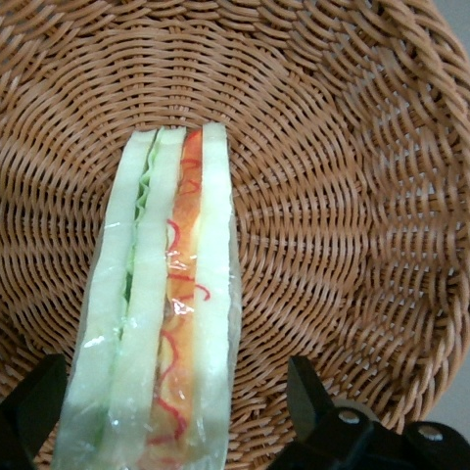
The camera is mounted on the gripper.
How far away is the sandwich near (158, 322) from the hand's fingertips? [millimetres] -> roughly 48 millimeters
